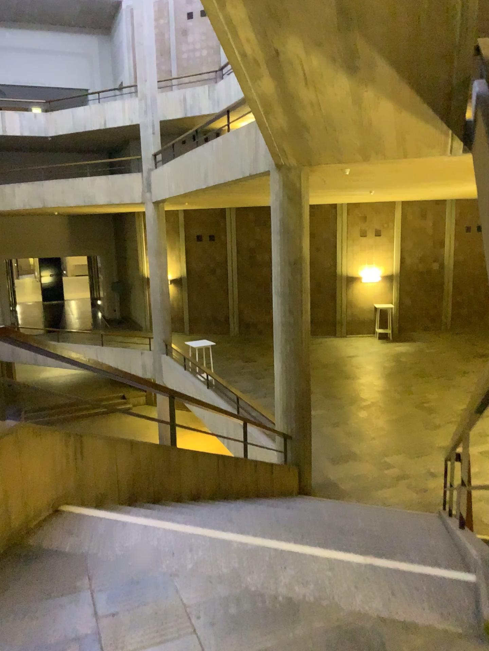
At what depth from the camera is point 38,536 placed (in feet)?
8.00

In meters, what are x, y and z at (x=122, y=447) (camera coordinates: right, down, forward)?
(-0.75, 0.80, 3.34)

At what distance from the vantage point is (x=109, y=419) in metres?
3.31

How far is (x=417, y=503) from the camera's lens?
14.8ft

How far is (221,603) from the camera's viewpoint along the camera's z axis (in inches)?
77.6

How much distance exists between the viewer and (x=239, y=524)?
2785 millimetres

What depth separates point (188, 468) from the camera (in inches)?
167

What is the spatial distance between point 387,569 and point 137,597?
971 millimetres

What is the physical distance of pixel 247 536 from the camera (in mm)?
2412

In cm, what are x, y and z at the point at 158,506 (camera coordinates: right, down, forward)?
(-51, 112, 322)

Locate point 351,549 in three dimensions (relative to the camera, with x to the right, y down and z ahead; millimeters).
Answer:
(458, 981, 2299)

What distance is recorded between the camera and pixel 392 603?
1943mm

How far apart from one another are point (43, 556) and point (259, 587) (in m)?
0.94

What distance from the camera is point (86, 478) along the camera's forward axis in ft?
9.72
